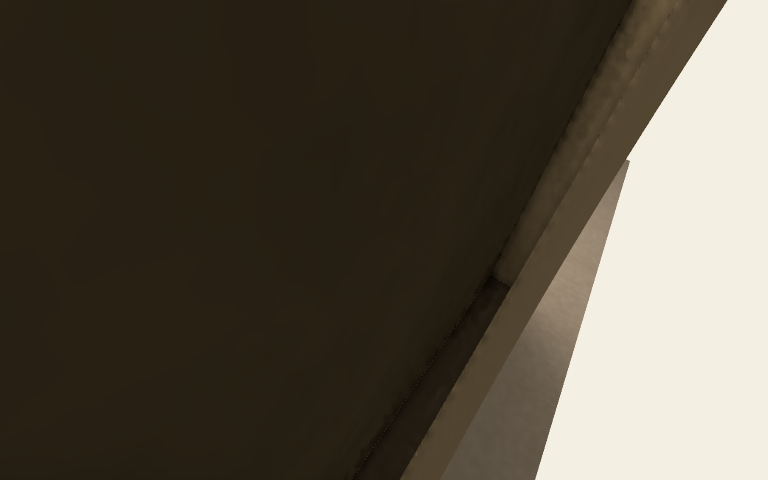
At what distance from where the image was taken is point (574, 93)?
1431mm

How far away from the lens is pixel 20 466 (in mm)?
181

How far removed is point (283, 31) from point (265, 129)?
0.161ft

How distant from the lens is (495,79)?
0.52 m

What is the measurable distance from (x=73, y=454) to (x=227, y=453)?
0.19 meters

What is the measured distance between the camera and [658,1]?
150.0cm

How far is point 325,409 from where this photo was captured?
2.001 feet

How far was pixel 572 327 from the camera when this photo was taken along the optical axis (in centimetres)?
228.7

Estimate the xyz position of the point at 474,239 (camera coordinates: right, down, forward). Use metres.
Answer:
(0.255, -0.001, 1.088)

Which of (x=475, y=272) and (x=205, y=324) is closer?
(x=205, y=324)

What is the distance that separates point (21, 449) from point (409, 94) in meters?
0.33

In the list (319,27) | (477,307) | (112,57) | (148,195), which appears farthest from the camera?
(477,307)

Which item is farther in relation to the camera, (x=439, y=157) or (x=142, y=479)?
(x=439, y=157)

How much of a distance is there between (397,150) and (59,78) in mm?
269

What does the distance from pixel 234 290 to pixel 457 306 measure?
1.47 metres

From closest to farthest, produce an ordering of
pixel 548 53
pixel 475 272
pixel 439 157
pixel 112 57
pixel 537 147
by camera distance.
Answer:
1. pixel 112 57
2. pixel 439 157
3. pixel 548 53
4. pixel 537 147
5. pixel 475 272

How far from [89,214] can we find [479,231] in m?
1.02

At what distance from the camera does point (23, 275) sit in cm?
14.2

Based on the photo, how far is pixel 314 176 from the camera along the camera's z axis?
26.9 centimetres

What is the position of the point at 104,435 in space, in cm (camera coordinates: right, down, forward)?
(-15.8, 11.1, 21.9)

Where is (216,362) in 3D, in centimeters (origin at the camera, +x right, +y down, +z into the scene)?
(-12.1, 8.9, 27.9)

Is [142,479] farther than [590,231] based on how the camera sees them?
No

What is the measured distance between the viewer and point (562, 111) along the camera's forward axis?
1386mm
